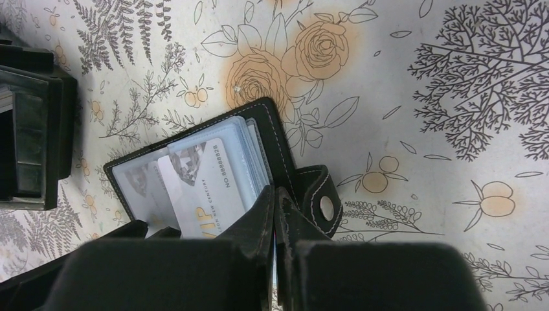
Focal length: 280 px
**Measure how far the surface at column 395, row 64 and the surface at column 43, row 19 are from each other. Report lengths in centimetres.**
28.2 cm

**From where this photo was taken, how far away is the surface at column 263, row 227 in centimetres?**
8.9 cm

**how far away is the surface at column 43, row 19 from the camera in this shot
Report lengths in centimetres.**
23.2 cm

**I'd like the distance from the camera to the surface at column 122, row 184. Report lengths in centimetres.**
21.6 cm

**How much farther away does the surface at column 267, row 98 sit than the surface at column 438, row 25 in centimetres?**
4.1 cm

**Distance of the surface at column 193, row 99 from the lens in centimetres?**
17.3 cm

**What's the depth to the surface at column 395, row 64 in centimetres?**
11.7 cm

